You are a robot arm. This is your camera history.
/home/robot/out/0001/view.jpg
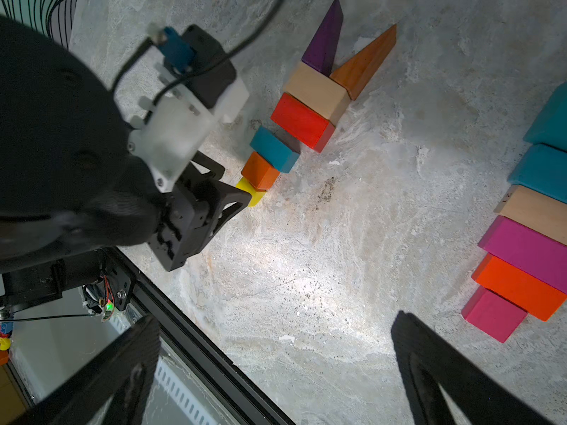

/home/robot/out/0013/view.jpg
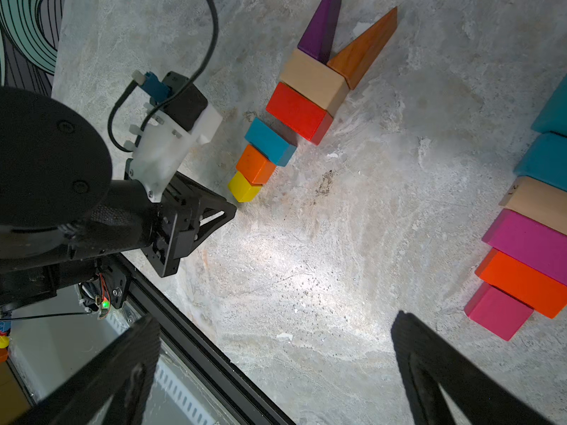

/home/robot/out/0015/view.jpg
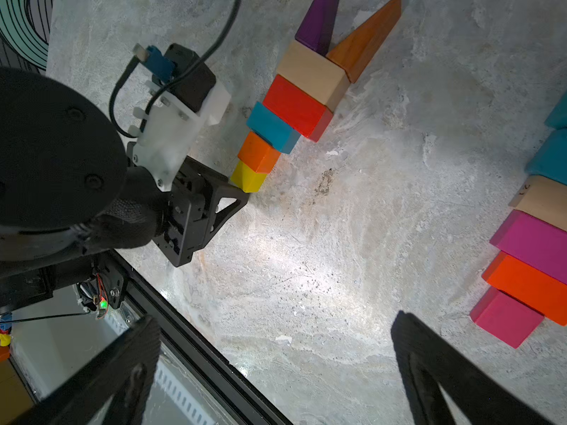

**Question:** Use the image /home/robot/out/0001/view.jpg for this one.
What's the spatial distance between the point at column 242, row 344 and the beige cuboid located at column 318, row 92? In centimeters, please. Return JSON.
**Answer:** {"answer_cm": 29.2}

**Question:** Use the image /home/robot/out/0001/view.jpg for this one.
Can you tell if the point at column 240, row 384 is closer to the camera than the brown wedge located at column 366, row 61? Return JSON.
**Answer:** {"answer": false}

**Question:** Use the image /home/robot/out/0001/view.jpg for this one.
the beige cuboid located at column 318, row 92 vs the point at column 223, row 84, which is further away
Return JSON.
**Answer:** {"answer": "beige cuboid located at column 318, row 92"}

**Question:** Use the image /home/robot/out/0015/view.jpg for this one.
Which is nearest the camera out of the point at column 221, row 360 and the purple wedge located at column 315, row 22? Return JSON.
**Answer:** {"answer": "purple wedge located at column 315, row 22"}

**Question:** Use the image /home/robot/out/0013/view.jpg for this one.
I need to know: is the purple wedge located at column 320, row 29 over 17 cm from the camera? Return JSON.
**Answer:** {"answer": true}

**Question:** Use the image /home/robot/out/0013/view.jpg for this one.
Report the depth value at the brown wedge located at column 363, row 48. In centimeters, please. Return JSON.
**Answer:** {"answer_cm": 21.2}

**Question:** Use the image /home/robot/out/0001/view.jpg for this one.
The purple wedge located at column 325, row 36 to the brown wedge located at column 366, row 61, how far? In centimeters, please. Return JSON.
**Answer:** {"answer_cm": 5.0}

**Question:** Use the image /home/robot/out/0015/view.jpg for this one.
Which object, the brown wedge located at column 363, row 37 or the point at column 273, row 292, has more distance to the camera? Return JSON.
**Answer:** {"answer": "point at column 273, row 292"}

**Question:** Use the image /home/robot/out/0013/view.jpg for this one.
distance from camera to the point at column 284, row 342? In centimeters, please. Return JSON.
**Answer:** {"answer_cm": 28.0}

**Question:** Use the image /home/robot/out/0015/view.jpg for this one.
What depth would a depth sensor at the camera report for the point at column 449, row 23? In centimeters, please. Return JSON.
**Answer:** {"answer_cm": 19.5}

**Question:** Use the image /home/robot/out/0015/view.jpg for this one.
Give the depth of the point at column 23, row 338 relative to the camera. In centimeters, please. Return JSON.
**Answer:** {"answer_cm": 56.3}

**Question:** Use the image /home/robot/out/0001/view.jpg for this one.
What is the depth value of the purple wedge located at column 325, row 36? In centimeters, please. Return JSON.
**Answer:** {"answer_cm": 23.8}

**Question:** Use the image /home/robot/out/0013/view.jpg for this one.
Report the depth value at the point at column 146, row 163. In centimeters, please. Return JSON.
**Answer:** {"answer_cm": 19.0}

